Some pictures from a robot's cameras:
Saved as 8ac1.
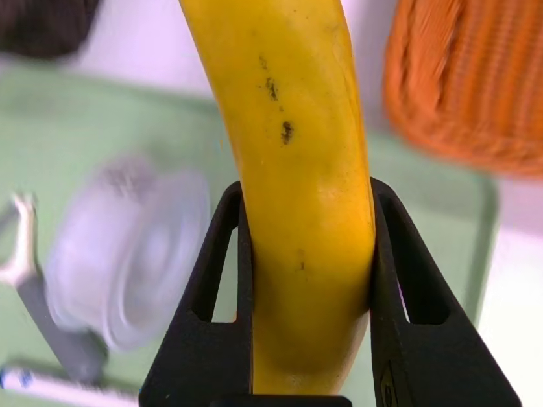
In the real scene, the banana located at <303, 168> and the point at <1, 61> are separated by 369 millimetres, point to point.
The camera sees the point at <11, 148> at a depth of 329 millimetres.
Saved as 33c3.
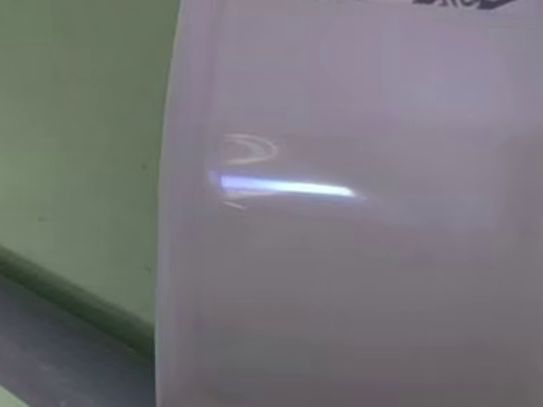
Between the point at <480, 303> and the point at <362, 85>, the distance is 21 millimetres.
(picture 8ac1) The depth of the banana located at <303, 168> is 86 millimetres.
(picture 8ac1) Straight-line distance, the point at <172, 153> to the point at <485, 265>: 225 millimetres.
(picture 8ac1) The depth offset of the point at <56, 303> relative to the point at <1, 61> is -142 millimetres.
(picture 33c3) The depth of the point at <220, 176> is 77 millimetres.
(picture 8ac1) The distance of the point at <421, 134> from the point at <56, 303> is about 198 millimetres.
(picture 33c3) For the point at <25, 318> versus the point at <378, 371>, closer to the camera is the point at <378, 371>.
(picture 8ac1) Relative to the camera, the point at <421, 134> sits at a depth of 204 millimetres.
